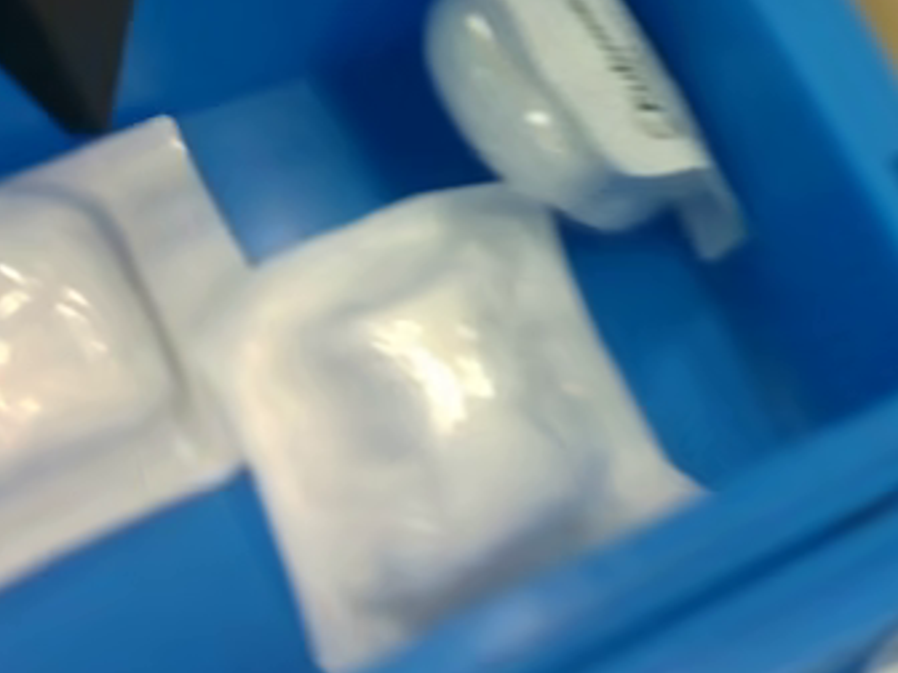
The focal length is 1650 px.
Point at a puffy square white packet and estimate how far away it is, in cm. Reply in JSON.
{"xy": [442, 428], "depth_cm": 27.9}
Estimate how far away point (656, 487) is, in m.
0.314
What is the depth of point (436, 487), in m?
0.277
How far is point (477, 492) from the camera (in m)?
0.278
